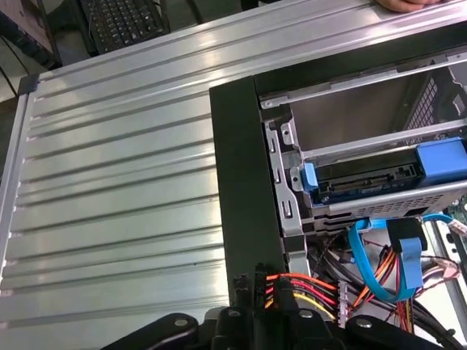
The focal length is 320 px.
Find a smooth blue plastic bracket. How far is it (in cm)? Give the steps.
Location: (443, 160)
Edge pixels: (440, 140), (448, 181)
Span in pixels = sqrt((448 - 440)^2 + (181 - 140)^2) = 42 px
Physical span ≈ 2.7 cm
Distance from the camera = focal length * physical span / span in pixels = 320 * 2.7 / 42 = 20.6 cm
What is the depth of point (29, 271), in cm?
43.5
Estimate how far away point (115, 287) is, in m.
0.393
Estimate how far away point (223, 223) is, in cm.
20.4
